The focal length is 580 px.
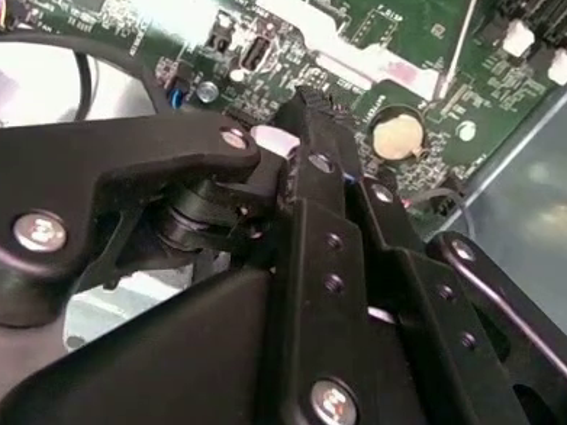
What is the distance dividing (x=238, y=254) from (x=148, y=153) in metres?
0.030

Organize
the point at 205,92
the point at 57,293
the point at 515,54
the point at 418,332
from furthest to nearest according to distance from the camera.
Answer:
the point at 205,92 > the point at 515,54 > the point at 418,332 > the point at 57,293

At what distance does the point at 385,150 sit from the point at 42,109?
0.454 ft

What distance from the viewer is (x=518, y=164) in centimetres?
21.8

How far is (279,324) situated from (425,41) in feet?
0.508

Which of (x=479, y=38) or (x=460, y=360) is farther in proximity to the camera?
(x=479, y=38)

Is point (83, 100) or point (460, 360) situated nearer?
point (460, 360)

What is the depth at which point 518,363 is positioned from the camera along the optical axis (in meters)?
0.105

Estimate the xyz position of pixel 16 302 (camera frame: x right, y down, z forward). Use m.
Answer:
(-0.031, 0.010, 0.066)

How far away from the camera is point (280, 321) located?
75mm

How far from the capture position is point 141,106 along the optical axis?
0.230 meters

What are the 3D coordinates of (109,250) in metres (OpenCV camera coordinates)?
(-0.029, 0.006, 0.097)

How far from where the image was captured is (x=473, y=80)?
210mm

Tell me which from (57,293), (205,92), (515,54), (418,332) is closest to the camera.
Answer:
(57,293)

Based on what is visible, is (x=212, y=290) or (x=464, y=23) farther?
(x=464, y=23)

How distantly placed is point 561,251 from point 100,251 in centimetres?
14.8

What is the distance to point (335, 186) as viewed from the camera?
124 mm

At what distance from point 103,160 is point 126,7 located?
0.125 meters

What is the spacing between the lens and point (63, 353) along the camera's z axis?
7.0 centimetres

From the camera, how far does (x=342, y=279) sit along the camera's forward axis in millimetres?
87

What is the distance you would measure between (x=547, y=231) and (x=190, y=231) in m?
0.135

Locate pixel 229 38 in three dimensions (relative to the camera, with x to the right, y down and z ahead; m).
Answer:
(-0.019, -0.061, 0.197)

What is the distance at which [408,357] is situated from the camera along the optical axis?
0.089 m
